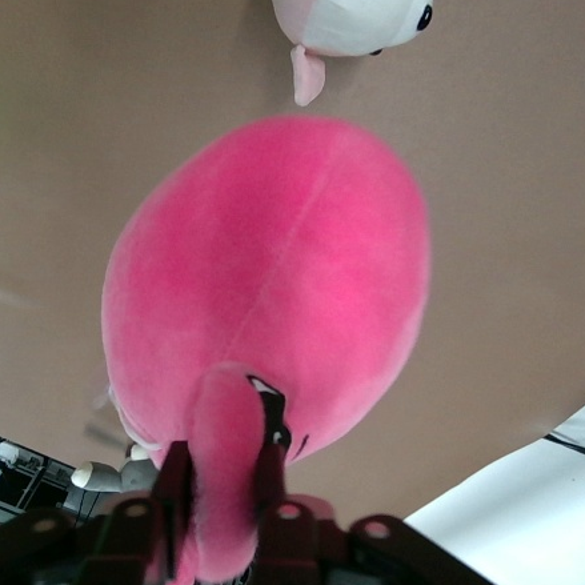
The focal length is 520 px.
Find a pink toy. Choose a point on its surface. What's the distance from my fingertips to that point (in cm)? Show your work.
Where the fingertips would meet: pixel (224, 495), depth ≈ 16.4 cm
Pink toy: pixel (269, 268), depth ≈ 18.3 cm
Ahead = object depth - fingertip depth = 18.3 - 16.4 = 1.9 cm
Right of the fingertips ≈ 1.5 cm
Down from the fingertips ≈ -7.3 cm
Distance = √(ahead² + right² + down²) = √(1.9² + 1.5² + (-7.3)²) = 7.7 cm
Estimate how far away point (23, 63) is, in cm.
57.3
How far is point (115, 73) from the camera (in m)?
0.558
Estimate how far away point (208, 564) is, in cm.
13.5
